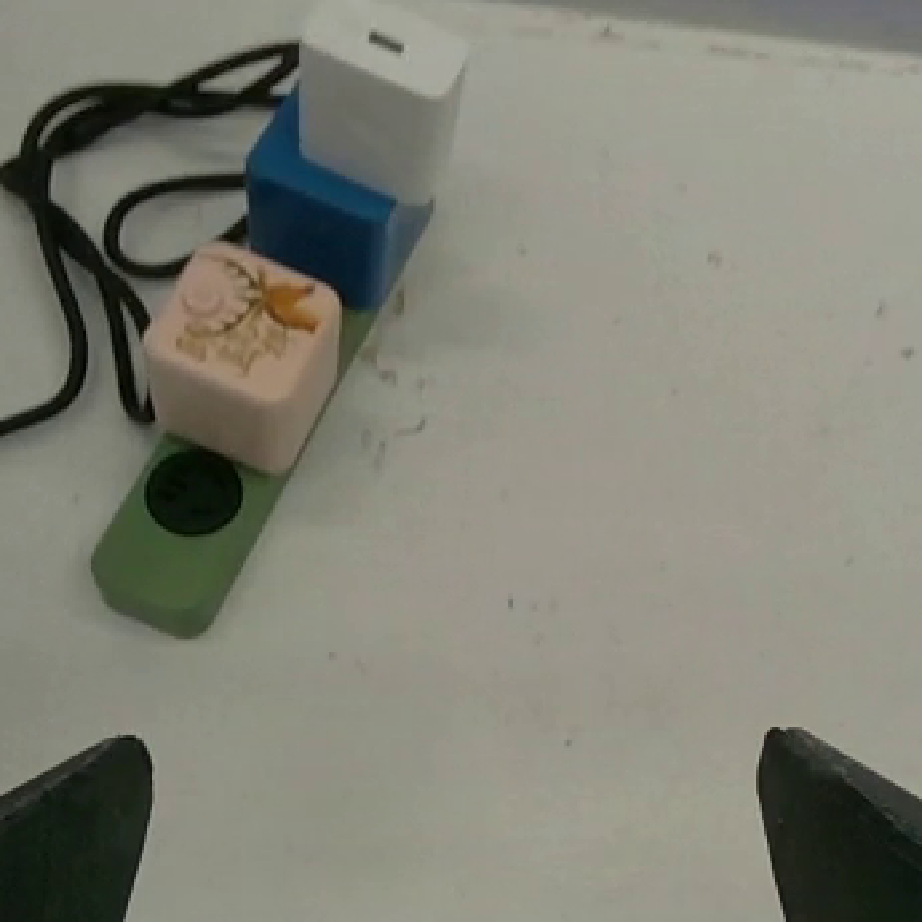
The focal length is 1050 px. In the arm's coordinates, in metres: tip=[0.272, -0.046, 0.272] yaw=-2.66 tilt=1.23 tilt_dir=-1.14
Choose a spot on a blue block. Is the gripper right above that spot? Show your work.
Blue block: pixel (346, 233)
Going straight down, the gripper lands at: (381, 900)
Offset right in the image ≈ -0.027 m
Offset up in the image ≈ 0.241 m
Image right, in the arm's axes = (cos(yaw), sin(yaw)) = (cos(-2.66), sin(-2.66)) = (-0.886, -0.463)
Image up, in the arm's axes = (-sin(yaw), cos(yaw)) = (0.463, -0.886)
Move = offset right × image right + offset up × image up = -0.027 × (-0.886, -0.463) + 0.241 × (0.463, -0.886) = (0.136, -0.201) m
Goal = tip + move = (0.272, -0.046) + (0.136, -0.201) = (0.408, -0.247) m
Length of the move = √(0.136² + (-0.201)²) = 0.243 m
Lined up (within 0.02 m)? 0.243 ≥ 0.02, so no
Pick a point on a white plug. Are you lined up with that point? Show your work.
White plug: pixel (380, 70)
Going straight down, the gripper lands at: (381, 900)
Offset right in the image ≈ -0.018 m
Offset up in the image ≈ 0.253 m
Image right, in the arm's axes = (cos(yaw), sin(yaw)) = (cos(-2.66), sin(-2.66)) = (-0.886, -0.463)
Image up, in the arm's axes = (-sin(yaw), cos(yaw)) = (0.463, -0.886)
Move = offset right × image right + offset up × image up = -0.018 × (-0.886, -0.463) + 0.253 × (0.463, -0.886) = (0.133, -0.216) m
Goal = tip + move = (0.272, -0.046) + (0.133, -0.216) = (0.405, -0.262) m
Length of the move = √(0.133² + (-0.216)²) = 0.254 m
Lined up (within 0.02 m)? 0.254 ≥ 0.02, so no
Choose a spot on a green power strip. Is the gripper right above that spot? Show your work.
Green power strip: pixel (172, 551)
Going straight down, the gripper lands at: (381, 900)
Offset right in the image ≈ -0.085 m
Offset up in the image ≈ 0.124 m
Image right, in the arm's axes = (cos(yaw), sin(yaw)) = (cos(-2.66), sin(-2.66)) = (-0.886, -0.463)
Image up, in the arm's axes = (-sin(yaw), cos(yaw)) = (0.463, -0.886)
Move = offset right × image right + offset up × image up = -0.085 × (-0.886, -0.463) + 0.124 × (0.463, -0.886) = (0.133, -0.071) m
Goal = tip + move = (0.272, -0.046) + (0.133, -0.071) = (0.405, -0.117) m
Length of the move = √(0.133² + (-0.071)²) = 0.151 m
Lined up (within 0.02 m)? 0.151 ≥ 0.02, so no
